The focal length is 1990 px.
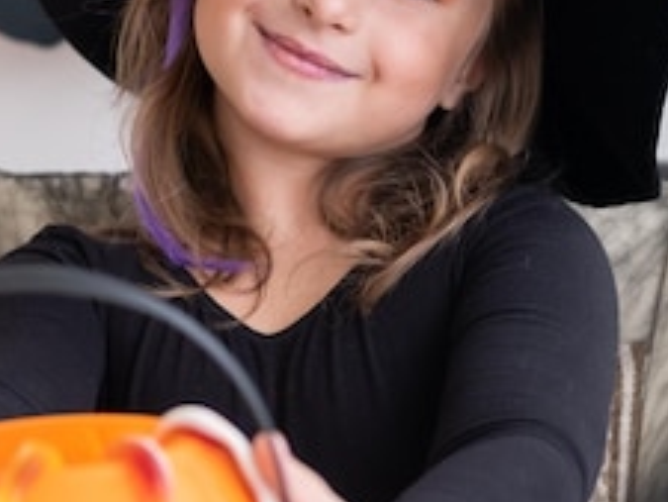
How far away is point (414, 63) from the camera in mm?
1137

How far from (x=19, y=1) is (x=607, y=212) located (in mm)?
554

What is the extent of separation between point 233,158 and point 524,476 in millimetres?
414

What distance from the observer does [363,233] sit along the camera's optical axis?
1.20 meters

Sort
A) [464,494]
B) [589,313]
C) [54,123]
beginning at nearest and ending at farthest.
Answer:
[464,494] → [589,313] → [54,123]

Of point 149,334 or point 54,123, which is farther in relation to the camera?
point 54,123

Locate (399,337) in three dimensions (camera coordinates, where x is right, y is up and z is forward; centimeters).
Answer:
(4, -5, 115)

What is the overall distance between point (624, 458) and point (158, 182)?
0.35 metres

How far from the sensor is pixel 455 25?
115 centimetres

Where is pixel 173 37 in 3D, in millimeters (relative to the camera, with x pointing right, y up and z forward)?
(-101, 135, 1254)

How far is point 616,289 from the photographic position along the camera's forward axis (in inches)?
46.7

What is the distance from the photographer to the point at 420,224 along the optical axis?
119 cm

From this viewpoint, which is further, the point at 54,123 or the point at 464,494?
the point at 54,123

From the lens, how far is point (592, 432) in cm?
99

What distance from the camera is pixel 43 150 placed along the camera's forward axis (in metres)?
1.68

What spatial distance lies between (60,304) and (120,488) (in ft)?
1.57

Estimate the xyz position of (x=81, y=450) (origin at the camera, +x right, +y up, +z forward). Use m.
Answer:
(-0.10, -0.08, 0.77)

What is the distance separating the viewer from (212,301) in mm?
1192

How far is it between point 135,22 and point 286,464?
0.60m

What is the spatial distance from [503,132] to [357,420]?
0.21 meters

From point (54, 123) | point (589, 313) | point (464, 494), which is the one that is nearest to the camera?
point (464, 494)

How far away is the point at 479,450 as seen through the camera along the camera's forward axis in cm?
92

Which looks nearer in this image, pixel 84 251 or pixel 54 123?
pixel 84 251
